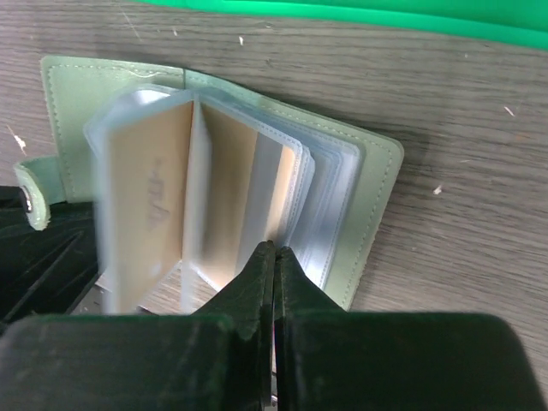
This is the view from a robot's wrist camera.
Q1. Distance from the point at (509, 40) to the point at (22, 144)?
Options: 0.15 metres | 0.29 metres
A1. 0.29 metres

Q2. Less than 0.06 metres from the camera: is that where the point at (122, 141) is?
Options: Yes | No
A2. No

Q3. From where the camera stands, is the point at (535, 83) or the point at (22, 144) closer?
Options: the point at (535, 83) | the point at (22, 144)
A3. the point at (535, 83)

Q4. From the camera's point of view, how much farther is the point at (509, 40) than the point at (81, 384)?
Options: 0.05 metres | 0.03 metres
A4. 0.05 metres

